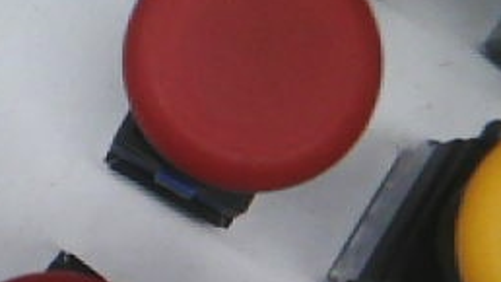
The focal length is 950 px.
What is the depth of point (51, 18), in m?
0.215
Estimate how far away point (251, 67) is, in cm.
13.9
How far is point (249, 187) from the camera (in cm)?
14.2
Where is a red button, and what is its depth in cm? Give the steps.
Location: (253, 35)
Edges: (125, 62), (379, 62)
Apparent size = 379 - 125 = 254 px
Physical size ≈ 3.7 cm
Distance = focal length * physical size / apparent size = 950 * 3.7 / 254 = 13.8 cm
